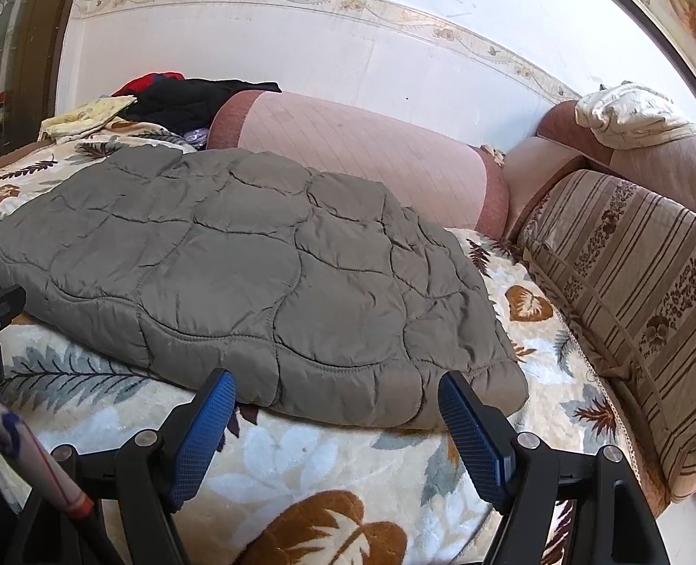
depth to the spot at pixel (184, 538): 131 millimeters
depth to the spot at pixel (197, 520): 145 millimeters
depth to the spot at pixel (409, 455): 230 millimeters
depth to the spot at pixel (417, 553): 165 millimeters
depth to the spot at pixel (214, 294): 199 millimeters
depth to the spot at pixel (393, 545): 167 millimeters
